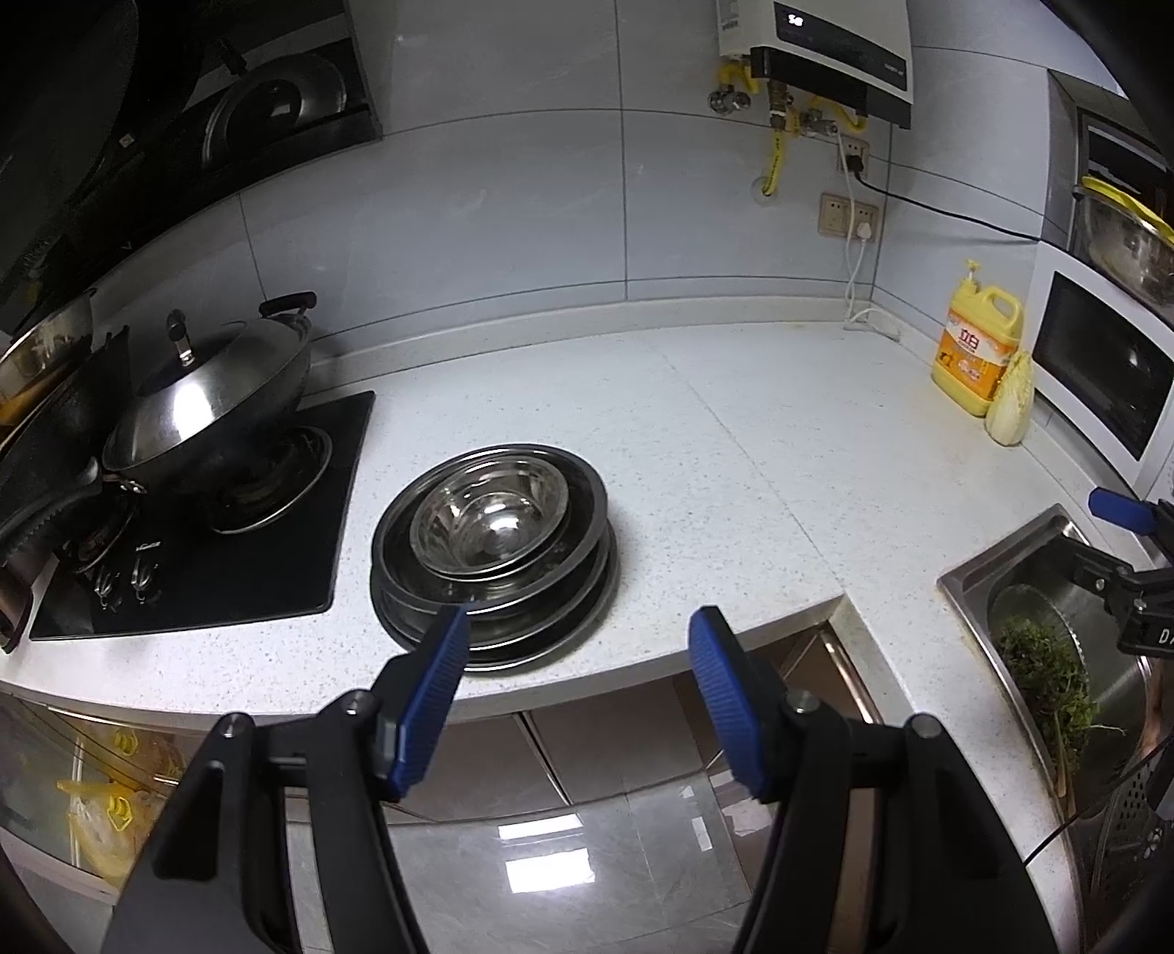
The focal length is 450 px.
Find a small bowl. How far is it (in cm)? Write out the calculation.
Pixel: (486, 518)
Endpoints: (411, 546), (567, 488)
Span in pixels = √((567 - 411)² + (546 - 488)²) = 166 px
True span ≈ 12.7 cm
Distance = focal length · true span / span in pixels = 450 · 12.7 / 166 = 34.4 cm
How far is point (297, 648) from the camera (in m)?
0.31
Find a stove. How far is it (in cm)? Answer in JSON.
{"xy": [250, 551], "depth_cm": 38.5}
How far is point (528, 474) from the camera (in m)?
0.37
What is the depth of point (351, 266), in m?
0.55
